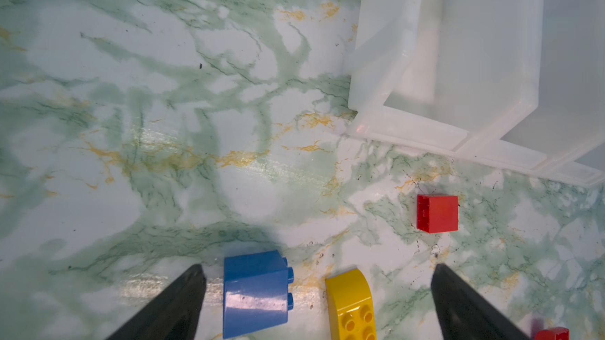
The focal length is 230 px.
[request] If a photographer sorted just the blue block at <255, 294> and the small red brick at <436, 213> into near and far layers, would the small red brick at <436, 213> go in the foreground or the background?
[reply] The background
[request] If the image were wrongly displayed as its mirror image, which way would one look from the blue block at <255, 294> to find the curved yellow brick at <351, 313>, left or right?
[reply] Left
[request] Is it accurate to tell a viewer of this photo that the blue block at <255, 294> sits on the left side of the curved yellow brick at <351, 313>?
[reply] Yes
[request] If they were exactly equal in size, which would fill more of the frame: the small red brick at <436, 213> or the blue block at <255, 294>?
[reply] The blue block
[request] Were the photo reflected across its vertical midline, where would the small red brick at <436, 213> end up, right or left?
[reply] Left
